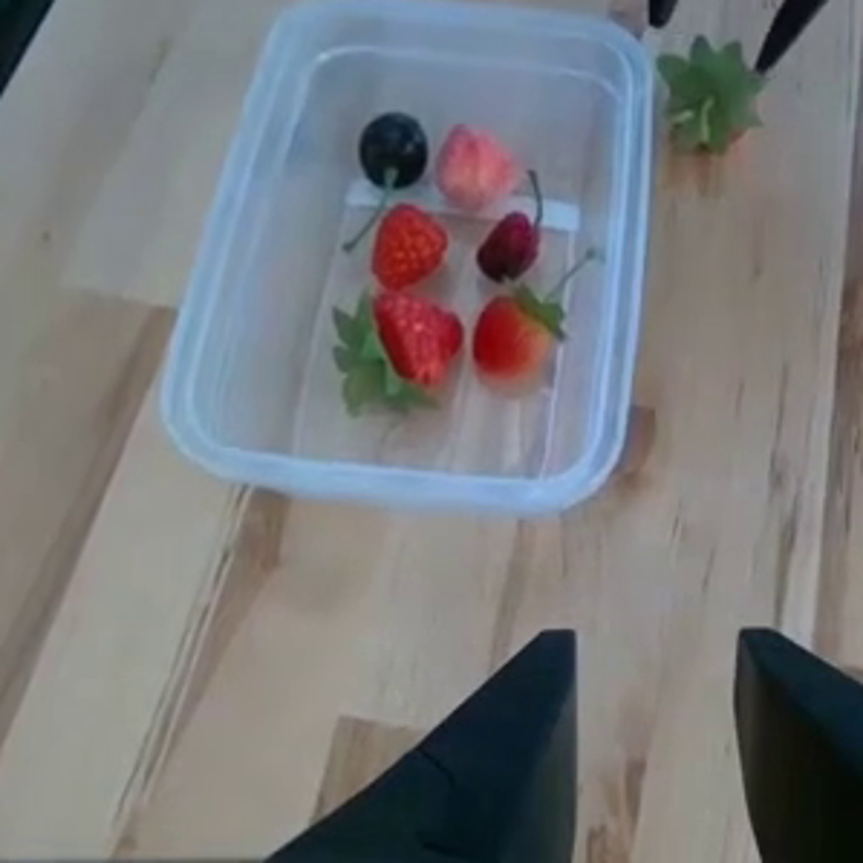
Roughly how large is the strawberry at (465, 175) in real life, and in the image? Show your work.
Physical size ~ 2.5 cm
Edges: (446, 195), (497, 144)
Size in the image = sqrt((497 - 446)**2 + (195 - 144)**2) = 72 px
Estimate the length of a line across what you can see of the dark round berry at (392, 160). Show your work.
Physical size ~ 2.4 cm
Edges: (392, 114), (392, 186)
Size in the image = 186 - 114 = 72 px
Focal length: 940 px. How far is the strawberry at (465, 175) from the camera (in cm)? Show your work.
Distance from the camera = focal length * physical size / size in the image = 940 * 2.5 / 72 = 32.6 cm
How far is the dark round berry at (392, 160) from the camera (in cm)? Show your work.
Distance from the camera = focal length * physical size / size in the image = 940 * 2.4 / 72 = 31.3 cm
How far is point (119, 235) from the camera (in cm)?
31.5
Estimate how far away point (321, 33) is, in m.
0.318
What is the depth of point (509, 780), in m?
0.069
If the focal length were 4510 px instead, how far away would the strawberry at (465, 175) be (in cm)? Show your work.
Distance from the camera = focal length * physical size / size in the image = 4510 * 2.5 / 72 = 156.6 cm
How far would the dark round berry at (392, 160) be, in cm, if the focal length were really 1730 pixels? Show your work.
Distance from the camera = focal length * physical size / size in the image = 1730 * 2.4 / 72 = 57.7 cm
